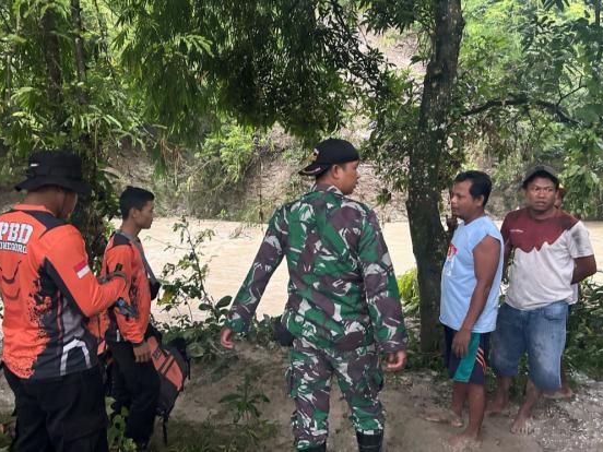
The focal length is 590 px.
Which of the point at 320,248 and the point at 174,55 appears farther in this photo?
the point at 174,55

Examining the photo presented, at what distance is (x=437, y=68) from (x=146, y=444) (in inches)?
122

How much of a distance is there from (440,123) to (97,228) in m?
2.59

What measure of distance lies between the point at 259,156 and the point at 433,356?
44.6 ft

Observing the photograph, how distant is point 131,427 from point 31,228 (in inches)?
57.6

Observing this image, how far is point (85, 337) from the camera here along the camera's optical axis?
253 centimetres

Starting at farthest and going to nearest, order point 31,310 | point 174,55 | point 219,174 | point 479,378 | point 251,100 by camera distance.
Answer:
1. point 219,174
2. point 251,100
3. point 174,55
4. point 479,378
5. point 31,310

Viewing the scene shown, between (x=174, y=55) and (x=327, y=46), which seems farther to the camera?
(x=327, y=46)

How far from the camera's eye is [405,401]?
401 cm

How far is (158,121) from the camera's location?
447 centimetres

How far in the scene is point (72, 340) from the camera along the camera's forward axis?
2482 millimetres

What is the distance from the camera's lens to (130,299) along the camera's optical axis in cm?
309

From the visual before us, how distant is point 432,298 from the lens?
4.47 metres

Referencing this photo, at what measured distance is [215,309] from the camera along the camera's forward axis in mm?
5292

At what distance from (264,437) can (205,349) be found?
4.18 feet

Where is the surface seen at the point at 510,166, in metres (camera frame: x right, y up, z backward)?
(4.60, 1.31, -12.97)

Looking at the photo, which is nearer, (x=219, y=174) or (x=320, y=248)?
(x=320, y=248)

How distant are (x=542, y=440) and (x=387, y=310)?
1.68 metres

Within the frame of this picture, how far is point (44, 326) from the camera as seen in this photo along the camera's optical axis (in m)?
2.43

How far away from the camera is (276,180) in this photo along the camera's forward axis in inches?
674

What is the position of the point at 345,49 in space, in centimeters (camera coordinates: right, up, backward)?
(40, 159, -532)

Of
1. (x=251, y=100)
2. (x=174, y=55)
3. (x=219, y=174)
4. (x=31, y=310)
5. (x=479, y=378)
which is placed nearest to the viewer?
(x=31, y=310)

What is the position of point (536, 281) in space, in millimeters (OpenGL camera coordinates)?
(1340, -314, -3358)
